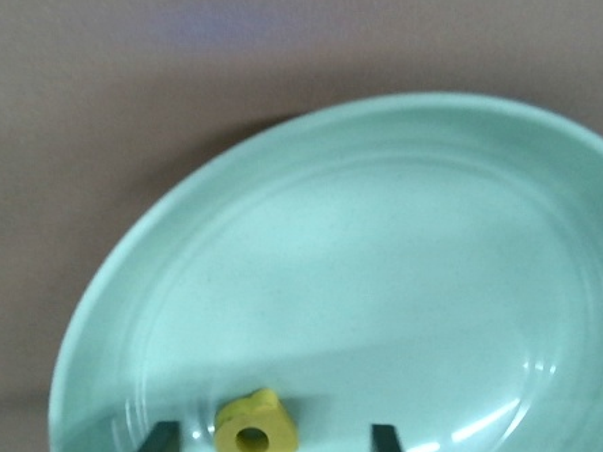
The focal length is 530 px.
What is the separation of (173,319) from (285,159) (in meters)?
0.058

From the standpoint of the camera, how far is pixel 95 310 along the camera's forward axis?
0.431ft

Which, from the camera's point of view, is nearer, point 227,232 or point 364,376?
point 227,232

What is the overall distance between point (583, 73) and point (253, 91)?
0.094m

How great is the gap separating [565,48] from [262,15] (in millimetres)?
84

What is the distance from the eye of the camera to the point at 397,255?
15.6 cm

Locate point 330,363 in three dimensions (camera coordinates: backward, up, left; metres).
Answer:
(-0.166, -0.044, -0.009)

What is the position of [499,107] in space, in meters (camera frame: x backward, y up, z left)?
(-0.121, 0.027, -0.045)

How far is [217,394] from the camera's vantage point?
0.163m

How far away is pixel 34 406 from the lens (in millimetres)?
162

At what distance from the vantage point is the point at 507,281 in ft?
0.539

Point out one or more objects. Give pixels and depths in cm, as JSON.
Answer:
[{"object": "green plate", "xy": [486, 272], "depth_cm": 16.2}, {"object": "yellow round-bowled letter", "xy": [256, 429], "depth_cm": 17.0}]

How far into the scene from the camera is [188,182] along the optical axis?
12.3 cm

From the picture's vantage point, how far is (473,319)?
168mm

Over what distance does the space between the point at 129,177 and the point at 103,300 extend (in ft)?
0.111

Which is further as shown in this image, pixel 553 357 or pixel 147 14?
pixel 553 357

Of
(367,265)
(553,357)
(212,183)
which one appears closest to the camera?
(212,183)

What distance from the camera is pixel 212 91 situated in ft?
0.455
